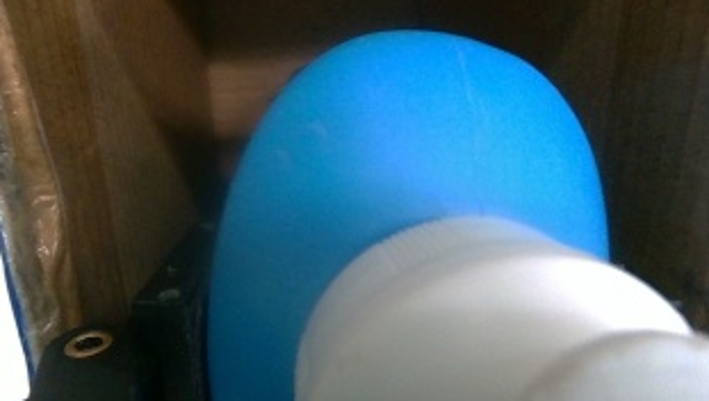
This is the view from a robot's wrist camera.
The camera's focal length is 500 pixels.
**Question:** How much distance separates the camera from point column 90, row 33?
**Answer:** 0.073 m, roughly.

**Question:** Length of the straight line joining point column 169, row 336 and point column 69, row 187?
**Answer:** 0.027 m or so.

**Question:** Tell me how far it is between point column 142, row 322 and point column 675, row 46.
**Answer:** approx 0.091 m

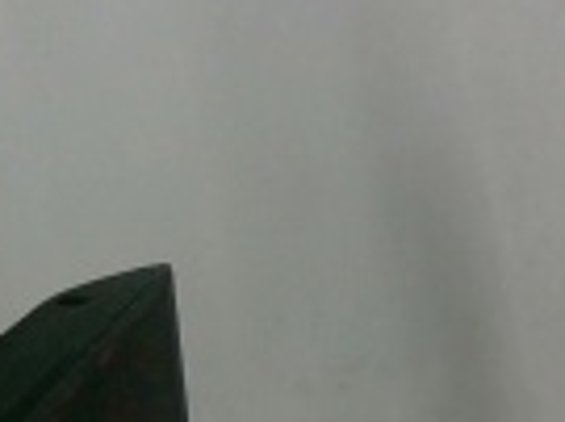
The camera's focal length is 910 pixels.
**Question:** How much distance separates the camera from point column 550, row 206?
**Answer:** 0.156 m, roughly.

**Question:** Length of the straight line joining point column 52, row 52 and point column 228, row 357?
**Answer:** 0.067 m or so.

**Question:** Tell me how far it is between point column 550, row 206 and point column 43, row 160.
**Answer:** approx 0.096 m

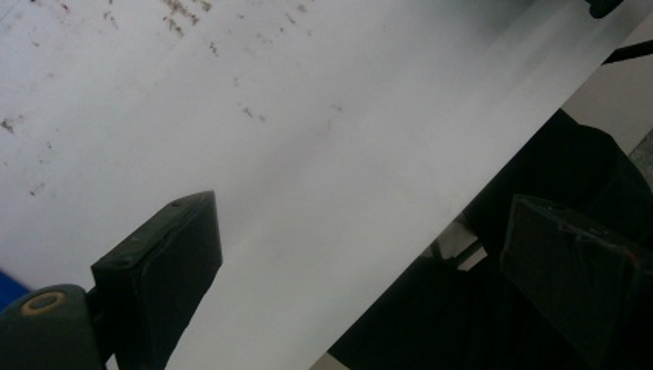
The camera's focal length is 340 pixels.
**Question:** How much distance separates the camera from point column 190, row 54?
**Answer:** 0.213 m, roughly.

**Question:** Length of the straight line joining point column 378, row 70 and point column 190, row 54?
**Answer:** 0.125 m or so.

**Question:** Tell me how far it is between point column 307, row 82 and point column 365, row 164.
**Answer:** approx 0.070 m

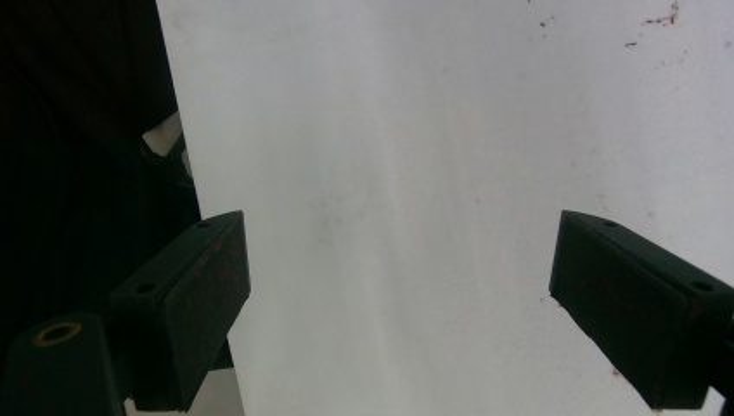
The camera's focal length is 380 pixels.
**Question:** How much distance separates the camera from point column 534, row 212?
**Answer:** 0.185 m, roughly.

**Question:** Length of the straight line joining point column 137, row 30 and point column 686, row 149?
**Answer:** 0.394 m or so.

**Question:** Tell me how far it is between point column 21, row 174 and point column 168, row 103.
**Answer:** approx 0.126 m

